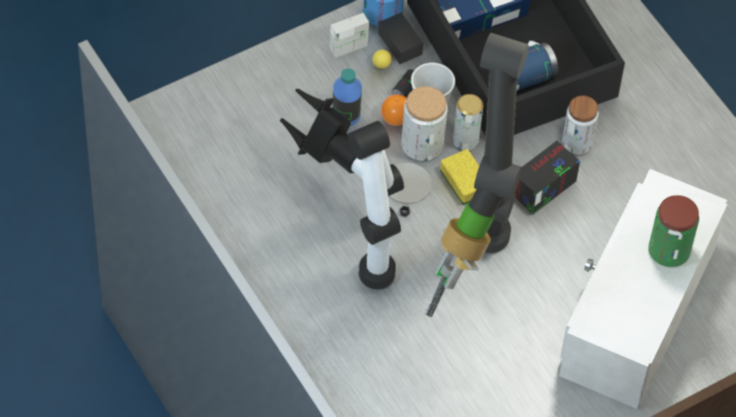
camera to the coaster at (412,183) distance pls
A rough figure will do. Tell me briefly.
Its depth is about 5.2 m.
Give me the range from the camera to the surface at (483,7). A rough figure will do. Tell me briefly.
Roughly 5.4 m from the viewpoint.
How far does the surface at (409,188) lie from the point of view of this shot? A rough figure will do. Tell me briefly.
It's 5.2 m away.
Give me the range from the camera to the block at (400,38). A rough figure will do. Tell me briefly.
I'd estimate 5.4 m.
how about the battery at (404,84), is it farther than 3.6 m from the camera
yep
